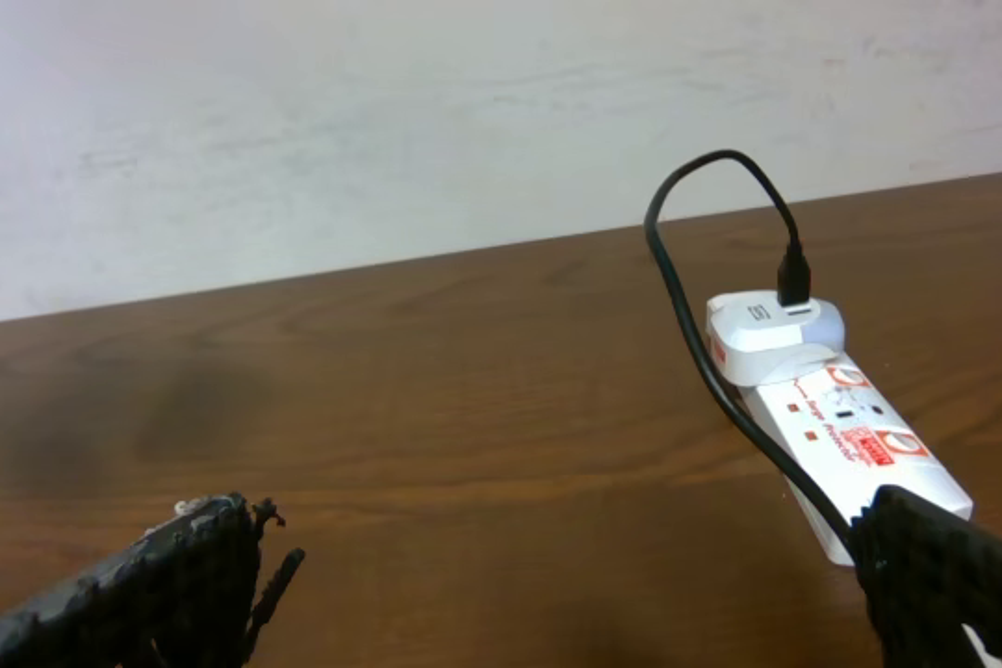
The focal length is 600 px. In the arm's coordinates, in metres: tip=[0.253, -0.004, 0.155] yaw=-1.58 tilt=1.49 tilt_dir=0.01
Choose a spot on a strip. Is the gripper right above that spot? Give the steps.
Strip: pixel (863, 448)
Going straight down, the gripper lands: below the picture
Error right in the picture ≈ 0.128 m
Error up in the picture ≈ 0.154 m
Picture right, in the arm's axes = (cos(yaw), sin(yaw)) = (cos(-1.58), sin(-1.58)) = (-0.009, -1.000)
Picture up, in the arm's axes = (-sin(yaw), cos(yaw)) = (1.000, -0.009)
Move = error right × picture right + error up × picture up = 0.128 × (-0.009, -1.000) + 0.154 × (1.000, -0.009) = (0.153, -0.129) m
New position = tip + move = (0.253, -0.004) + (0.153, -0.129) = (0.406, -0.133) m
Length of the move = √(0.153² + (-0.129)²) = 0.200 m
Lined up (within 0.02 m)? 0.200 ≥ 0.02, so no
